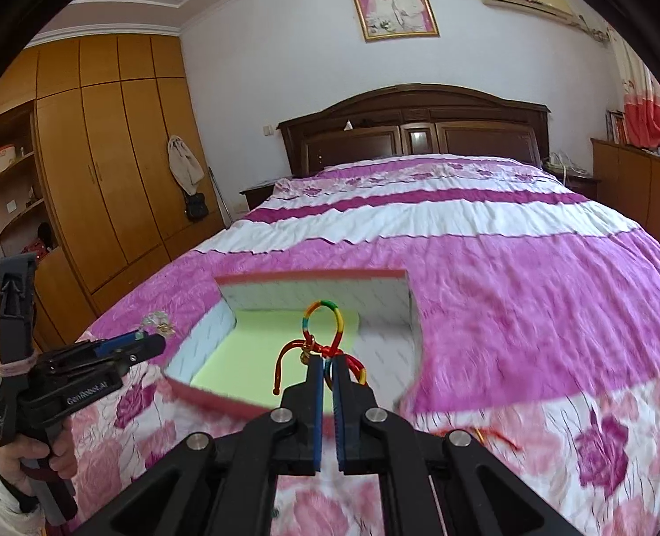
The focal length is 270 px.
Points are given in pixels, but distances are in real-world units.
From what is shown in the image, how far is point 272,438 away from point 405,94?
205.8 centimetres

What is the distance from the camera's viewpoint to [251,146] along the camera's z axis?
7.029 feet

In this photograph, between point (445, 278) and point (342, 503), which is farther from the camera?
point (445, 278)

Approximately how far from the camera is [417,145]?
1.661 metres

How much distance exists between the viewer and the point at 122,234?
155.0 cm

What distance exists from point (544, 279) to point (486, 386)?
0.784ft

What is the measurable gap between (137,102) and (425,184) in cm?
222.4

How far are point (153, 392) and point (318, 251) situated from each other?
0.414 metres

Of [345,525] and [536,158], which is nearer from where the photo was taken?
[345,525]

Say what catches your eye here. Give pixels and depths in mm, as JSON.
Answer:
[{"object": "open red-edged white cardboard box", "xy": [216, 400], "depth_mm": 224}]

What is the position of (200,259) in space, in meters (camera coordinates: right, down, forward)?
(-0.362, -0.030, 0.705)

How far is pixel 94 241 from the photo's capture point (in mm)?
1324

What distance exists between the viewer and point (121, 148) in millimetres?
1443

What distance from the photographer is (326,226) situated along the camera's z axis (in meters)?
0.720

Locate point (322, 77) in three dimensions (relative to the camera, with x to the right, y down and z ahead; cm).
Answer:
(-5.0, -145.5, 169.6)

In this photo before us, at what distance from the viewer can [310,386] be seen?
0.091 meters

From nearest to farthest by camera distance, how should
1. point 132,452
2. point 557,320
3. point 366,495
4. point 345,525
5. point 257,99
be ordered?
point 345,525, point 366,495, point 132,452, point 557,320, point 257,99

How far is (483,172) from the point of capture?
1125 millimetres
